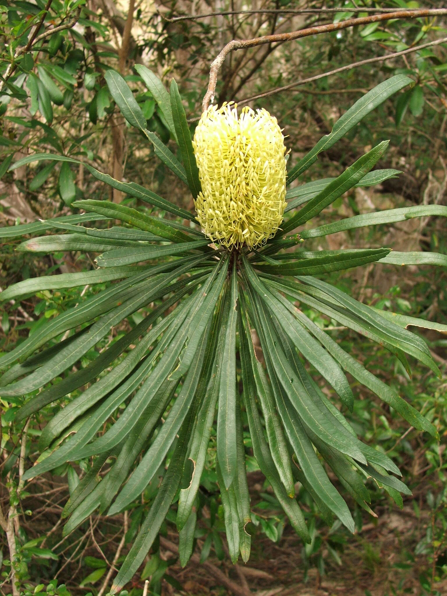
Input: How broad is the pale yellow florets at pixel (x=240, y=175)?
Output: I'd put it at 6.1 cm.
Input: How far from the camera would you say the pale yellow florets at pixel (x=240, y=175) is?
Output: Estimated at 54.2 cm.
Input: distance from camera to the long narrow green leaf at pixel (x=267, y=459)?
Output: The depth is 53.7 cm.
